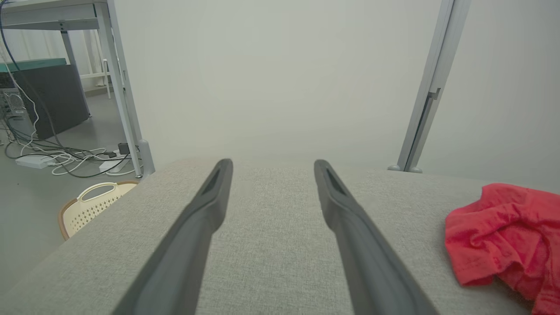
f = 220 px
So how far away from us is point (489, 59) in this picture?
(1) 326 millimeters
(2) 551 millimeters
(2) 551 millimeters

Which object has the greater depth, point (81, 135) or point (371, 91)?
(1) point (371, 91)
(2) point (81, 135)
(2) point (81, 135)

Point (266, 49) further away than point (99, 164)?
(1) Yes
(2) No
(2) No

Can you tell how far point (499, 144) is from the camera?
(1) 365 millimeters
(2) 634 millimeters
(2) 634 millimeters

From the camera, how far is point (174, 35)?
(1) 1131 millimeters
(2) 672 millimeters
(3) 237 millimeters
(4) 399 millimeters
(2) 672 millimeters

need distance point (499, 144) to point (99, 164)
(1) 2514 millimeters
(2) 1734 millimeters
(2) 1734 millimeters

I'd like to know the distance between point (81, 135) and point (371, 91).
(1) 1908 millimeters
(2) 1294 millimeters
(1) 1908 millimeters

